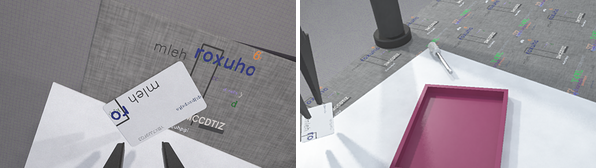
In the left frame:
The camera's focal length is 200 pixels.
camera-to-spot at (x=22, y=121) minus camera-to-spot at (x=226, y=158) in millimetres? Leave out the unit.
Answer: 945
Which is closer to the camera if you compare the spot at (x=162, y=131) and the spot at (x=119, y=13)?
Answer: spot at (x=119, y=13)
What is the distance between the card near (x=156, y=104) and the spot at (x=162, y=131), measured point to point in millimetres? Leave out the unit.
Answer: 30
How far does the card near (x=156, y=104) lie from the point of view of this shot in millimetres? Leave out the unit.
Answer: 190
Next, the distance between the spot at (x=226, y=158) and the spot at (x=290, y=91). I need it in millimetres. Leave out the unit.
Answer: 92
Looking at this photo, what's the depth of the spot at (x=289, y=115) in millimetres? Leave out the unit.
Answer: 199
